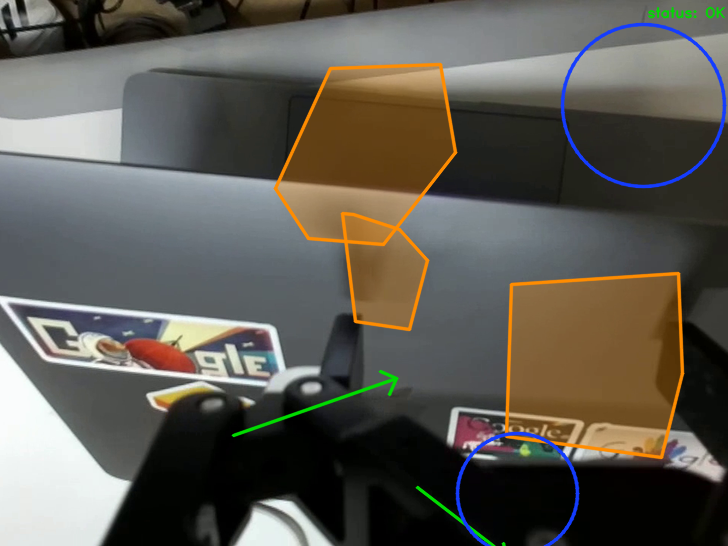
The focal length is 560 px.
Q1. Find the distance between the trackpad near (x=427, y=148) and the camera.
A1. 27.0 centimetres

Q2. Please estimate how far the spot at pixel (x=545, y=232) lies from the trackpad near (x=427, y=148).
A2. 14.1 centimetres

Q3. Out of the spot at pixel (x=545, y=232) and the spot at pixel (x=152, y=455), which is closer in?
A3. The spot at pixel (x=152, y=455)

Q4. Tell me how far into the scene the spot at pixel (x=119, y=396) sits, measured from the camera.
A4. 20.3 centimetres

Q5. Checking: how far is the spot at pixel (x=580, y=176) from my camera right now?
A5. 26.1 centimetres

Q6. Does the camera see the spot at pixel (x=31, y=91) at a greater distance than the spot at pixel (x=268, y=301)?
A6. Yes

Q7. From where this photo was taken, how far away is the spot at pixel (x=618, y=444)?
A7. 18.3 centimetres

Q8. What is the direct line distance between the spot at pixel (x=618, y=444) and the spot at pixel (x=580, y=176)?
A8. 13.2 centimetres

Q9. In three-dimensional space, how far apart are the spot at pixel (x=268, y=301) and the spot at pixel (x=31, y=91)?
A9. 22.1 centimetres

